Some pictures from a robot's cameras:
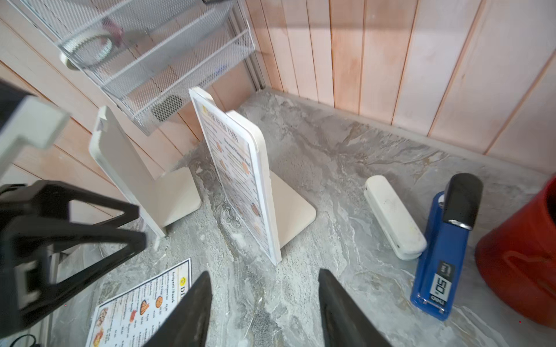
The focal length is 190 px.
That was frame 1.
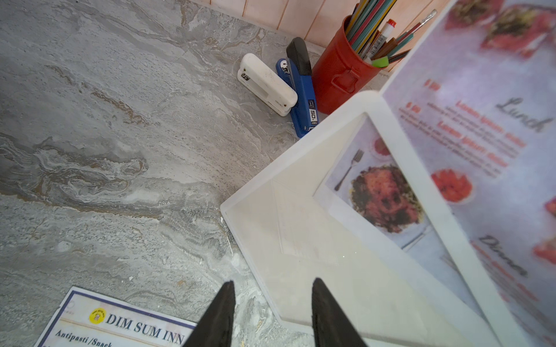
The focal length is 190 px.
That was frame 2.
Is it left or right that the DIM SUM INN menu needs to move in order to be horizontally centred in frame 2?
Left.
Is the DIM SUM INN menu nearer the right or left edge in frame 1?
Left.
